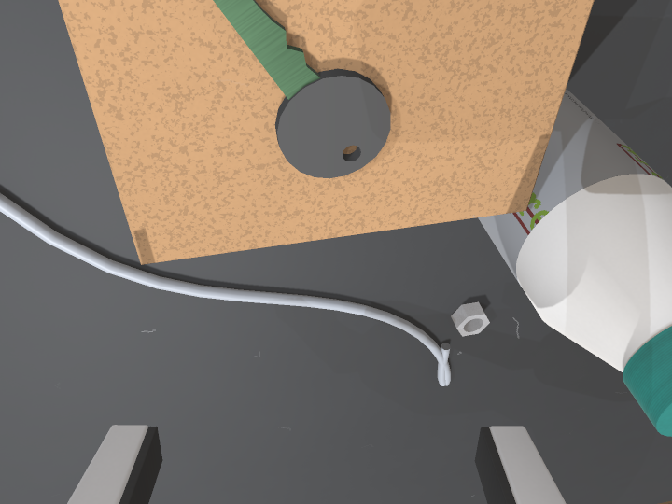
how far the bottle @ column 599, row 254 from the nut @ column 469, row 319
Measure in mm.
around 158 mm

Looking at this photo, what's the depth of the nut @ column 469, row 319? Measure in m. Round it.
around 0.29 m

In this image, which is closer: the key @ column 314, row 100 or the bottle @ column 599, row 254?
the key

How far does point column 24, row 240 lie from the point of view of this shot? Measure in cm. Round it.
around 21 cm

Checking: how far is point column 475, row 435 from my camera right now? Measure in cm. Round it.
around 40 cm

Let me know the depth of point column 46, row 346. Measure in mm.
around 246 mm

